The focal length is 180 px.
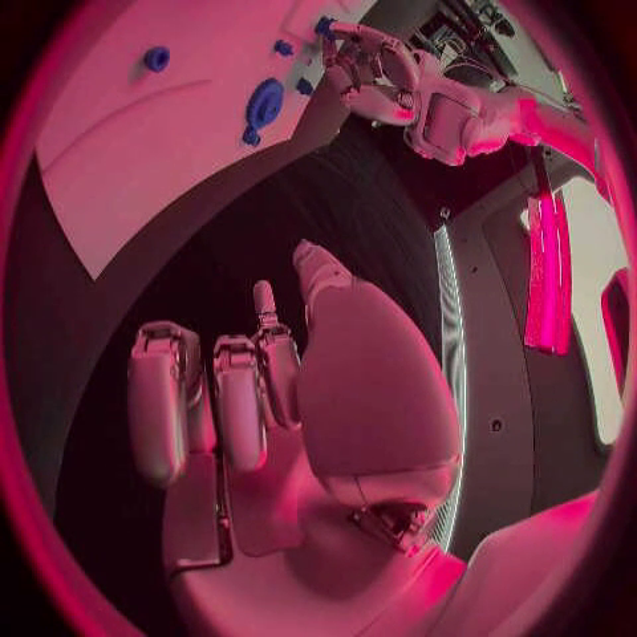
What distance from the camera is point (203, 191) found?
0.204 metres

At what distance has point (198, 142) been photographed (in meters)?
0.131

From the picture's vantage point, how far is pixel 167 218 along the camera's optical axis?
0.547 ft

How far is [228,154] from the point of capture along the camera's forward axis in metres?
0.192

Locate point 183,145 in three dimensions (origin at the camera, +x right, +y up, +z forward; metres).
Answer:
(-0.128, 0.137, 0.116)

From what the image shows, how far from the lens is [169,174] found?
125 millimetres

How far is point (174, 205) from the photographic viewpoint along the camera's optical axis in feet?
0.539

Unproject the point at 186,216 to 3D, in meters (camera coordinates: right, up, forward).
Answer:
(-0.184, 0.118, 0.204)

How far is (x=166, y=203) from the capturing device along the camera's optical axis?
0.148 m

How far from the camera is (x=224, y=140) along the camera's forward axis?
16.4cm

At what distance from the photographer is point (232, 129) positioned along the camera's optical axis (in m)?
0.160
